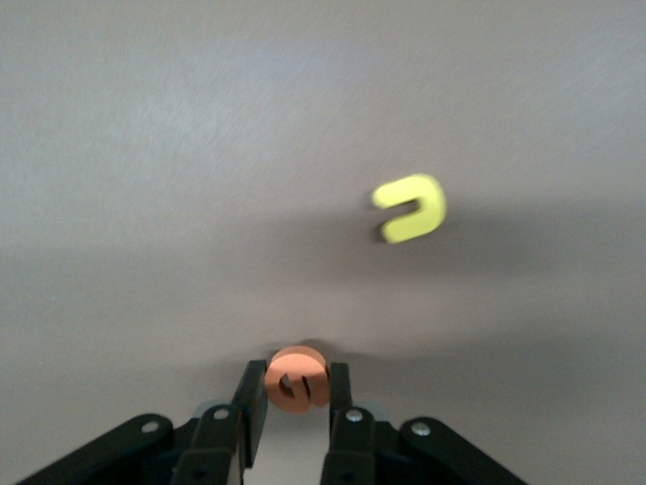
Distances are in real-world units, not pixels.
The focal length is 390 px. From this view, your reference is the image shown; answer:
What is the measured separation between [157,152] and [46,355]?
0.108m

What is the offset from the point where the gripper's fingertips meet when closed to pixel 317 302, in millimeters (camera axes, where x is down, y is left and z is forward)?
(-35, -7, 3)

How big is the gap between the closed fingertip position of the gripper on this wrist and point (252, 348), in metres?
0.027

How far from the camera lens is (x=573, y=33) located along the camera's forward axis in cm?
14.7

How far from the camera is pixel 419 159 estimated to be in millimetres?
156

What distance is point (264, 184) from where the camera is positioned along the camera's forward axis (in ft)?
0.527

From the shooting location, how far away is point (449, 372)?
0.556ft

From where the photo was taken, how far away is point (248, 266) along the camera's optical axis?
0.166m

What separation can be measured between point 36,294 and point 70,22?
0.116m

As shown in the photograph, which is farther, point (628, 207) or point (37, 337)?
point (37, 337)

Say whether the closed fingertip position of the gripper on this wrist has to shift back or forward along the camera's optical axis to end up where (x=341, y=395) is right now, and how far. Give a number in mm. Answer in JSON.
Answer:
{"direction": "back", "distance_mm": 33}

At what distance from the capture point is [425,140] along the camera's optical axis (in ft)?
0.508

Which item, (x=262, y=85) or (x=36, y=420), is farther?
(x=36, y=420)

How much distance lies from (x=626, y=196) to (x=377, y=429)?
5.29 inches

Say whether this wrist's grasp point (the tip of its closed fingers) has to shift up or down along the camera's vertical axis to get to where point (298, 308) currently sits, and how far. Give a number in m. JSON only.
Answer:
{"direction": "up", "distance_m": 0.032}

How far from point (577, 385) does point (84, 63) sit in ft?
0.812

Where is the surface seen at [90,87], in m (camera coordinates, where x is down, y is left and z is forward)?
(-0.064, 0.096, 0.158)

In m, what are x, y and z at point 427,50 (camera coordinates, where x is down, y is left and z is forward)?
(-0.075, -0.039, 0.150)

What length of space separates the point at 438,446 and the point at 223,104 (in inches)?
5.55

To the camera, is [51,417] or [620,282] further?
[51,417]

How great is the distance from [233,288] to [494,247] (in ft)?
0.363

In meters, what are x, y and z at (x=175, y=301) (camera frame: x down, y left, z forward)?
(0.025, 0.066, 0.170)

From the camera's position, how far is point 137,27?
0.154m

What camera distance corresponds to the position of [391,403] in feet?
0.567

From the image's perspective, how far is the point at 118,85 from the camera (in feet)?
0.517
